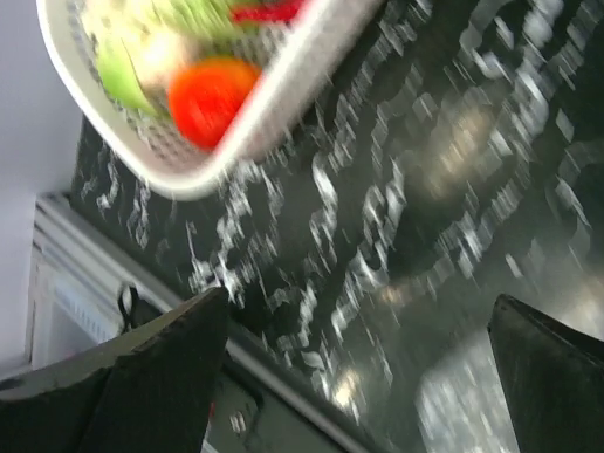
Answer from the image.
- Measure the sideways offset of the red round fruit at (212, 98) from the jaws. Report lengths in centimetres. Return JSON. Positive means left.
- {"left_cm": 10.0}
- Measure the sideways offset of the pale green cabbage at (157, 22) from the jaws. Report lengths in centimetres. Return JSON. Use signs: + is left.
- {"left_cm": 14.0}
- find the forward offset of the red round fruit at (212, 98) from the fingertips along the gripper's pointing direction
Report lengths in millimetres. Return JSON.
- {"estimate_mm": 198}
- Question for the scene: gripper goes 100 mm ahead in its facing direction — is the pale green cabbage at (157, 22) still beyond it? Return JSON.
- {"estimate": true}
